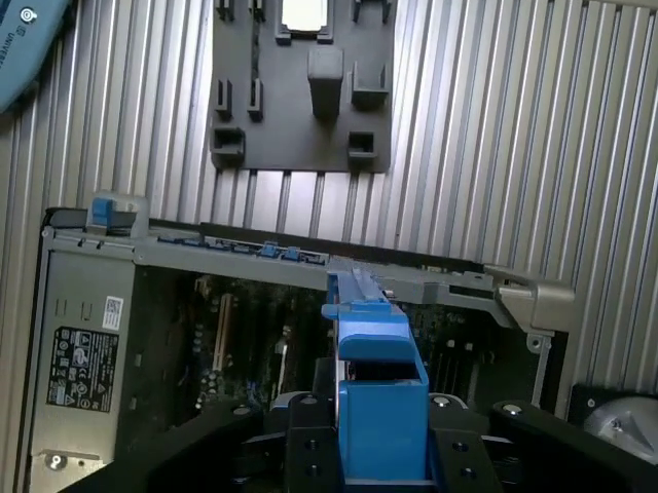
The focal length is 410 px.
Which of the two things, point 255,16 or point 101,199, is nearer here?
point 101,199

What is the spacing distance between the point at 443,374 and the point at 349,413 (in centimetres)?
40.4

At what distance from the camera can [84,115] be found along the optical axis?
0.473 m

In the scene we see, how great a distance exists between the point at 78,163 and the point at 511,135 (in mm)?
513

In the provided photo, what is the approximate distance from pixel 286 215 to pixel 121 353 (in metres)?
0.233

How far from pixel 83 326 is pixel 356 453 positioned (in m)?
0.293

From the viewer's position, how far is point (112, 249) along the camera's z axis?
0.310 meters

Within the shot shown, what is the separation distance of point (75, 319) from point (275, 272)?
0.531 feet

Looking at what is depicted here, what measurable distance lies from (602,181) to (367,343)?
0.501 metres

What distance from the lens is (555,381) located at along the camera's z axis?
0.325 m

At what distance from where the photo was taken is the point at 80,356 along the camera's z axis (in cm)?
31.9

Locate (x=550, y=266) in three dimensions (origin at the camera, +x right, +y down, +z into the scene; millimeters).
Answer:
(266, 17, 484)

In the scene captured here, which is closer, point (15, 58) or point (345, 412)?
point (345, 412)

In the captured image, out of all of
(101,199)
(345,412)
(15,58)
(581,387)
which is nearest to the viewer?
(345,412)

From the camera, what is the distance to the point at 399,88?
1.568 ft

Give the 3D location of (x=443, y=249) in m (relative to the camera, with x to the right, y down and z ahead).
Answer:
(0.136, -0.004, 0.482)

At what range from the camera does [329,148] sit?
0.474 meters

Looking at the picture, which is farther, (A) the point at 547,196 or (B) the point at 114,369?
(A) the point at 547,196

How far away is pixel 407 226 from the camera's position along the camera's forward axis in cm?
48.1

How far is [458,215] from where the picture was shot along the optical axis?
481 millimetres

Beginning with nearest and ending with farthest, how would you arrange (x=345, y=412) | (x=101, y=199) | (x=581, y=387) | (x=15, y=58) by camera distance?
(x=345, y=412), (x=101, y=199), (x=15, y=58), (x=581, y=387)

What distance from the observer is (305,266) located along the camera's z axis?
31.7 centimetres

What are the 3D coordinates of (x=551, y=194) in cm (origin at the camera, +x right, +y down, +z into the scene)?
(26.6, -6.9, 48.2)
